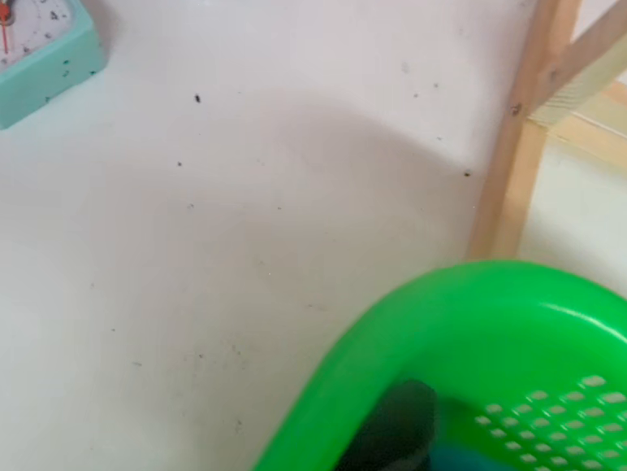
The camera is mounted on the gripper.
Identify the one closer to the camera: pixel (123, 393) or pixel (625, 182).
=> pixel (123, 393)
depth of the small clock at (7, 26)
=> 8.6 inches
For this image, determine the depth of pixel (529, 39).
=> 11.8 inches
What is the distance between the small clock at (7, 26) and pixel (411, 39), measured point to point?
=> 7.6 inches
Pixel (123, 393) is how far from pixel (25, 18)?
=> 6.1 inches
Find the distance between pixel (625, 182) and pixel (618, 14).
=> 3.9 inches
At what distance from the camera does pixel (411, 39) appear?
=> 11.4 inches
